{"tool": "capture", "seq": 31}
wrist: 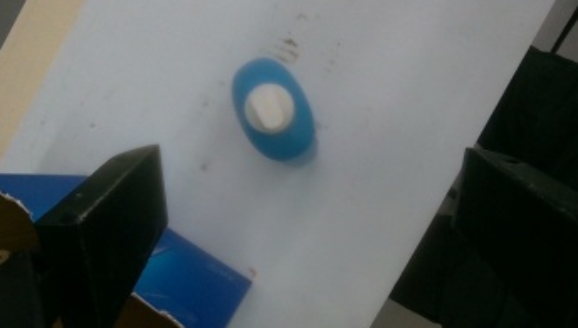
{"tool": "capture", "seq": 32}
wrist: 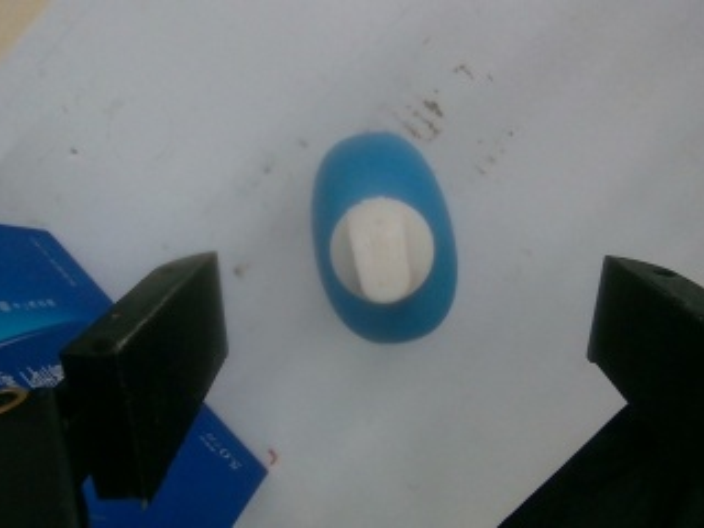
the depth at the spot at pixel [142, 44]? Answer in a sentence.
As far as I can tell, the spot at pixel [142, 44] is 14 in from the camera.
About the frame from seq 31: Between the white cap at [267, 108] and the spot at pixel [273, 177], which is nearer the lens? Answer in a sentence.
The spot at pixel [273, 177] and the white cap at [267, 108] differ in depth, and the closer of them is the white cap at [267, 108].
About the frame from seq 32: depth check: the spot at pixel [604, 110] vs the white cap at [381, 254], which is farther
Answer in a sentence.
Between the spot at pixel [604, 110] and the white cap at [381, 254], the greater distance from the camera belongs to the spot at pixel [604, 110].
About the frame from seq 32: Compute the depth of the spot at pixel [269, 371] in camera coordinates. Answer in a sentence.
The z-distance from the camera to the spot at pixel [269, 371] is 14 in.
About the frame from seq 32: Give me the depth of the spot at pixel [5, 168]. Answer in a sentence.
Along the camera's viewing axis, the spot at pixel [5, 168] is 14 in out.
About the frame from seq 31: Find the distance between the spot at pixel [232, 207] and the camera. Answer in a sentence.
In camera coordinates, the spot at pixel [232, 207] has a depth of 17 in.
